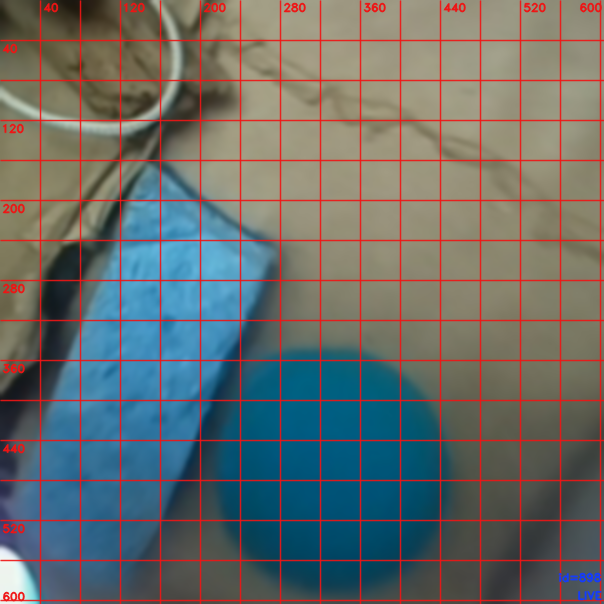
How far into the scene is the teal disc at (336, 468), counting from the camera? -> That's 0.161 meters.
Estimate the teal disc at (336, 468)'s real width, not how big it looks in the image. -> The teal disc at (336, 468): about 0.046 meters.
